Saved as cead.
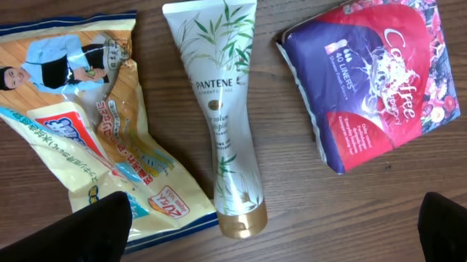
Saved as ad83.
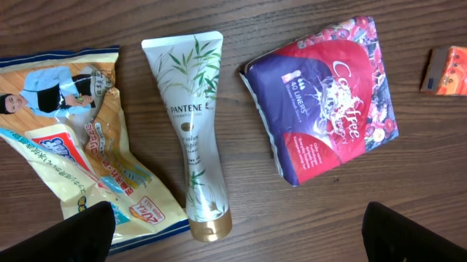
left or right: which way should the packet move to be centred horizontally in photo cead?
left
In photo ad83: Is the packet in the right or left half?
right
